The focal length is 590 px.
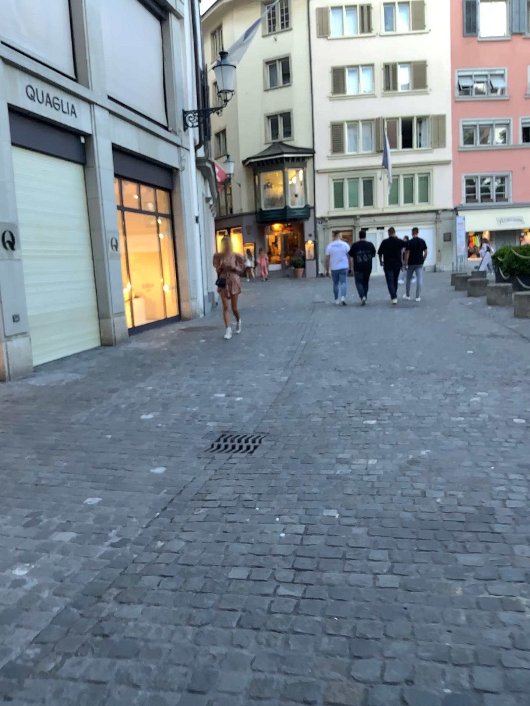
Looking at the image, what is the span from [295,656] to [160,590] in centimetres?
69

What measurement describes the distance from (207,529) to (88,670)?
39.8 inches

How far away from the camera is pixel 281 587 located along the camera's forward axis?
2.27 m

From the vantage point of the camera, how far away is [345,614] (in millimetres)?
2064

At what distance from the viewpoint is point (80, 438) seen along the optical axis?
439 cm

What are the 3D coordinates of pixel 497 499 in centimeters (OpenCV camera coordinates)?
(116, 77, 294)

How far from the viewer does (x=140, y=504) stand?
3.19m

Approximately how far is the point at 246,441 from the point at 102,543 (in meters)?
1.62

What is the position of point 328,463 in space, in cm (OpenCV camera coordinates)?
(40, 73, 366)

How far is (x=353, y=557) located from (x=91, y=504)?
1.51 meters

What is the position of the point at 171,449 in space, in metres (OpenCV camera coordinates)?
(-0.65, 0.73, 4.12)

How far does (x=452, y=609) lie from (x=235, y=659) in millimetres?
776

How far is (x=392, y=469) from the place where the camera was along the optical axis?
11.4ft

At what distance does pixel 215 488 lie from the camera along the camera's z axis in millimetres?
3377

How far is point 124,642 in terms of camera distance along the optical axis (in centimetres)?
202

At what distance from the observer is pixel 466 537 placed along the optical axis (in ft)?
8.41

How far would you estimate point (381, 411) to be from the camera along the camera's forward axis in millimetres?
4781
